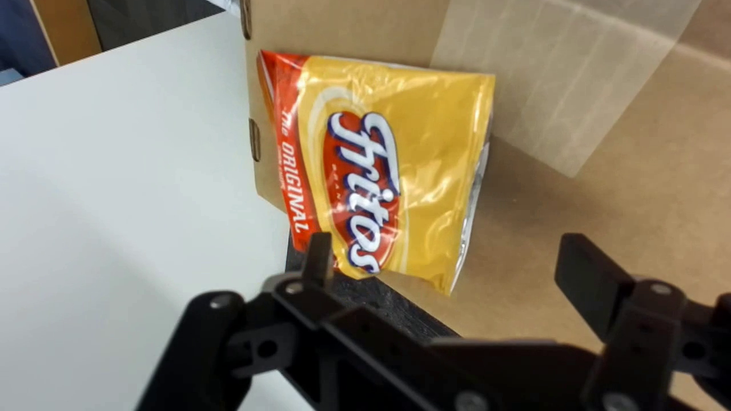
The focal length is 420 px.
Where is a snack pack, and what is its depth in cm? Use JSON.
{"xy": [381, 124], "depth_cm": 18.5}
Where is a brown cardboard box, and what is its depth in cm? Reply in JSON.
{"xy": [610, 164], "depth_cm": 16.0}
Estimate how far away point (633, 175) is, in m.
0.157
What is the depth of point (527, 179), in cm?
18.5
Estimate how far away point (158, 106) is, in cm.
79.2
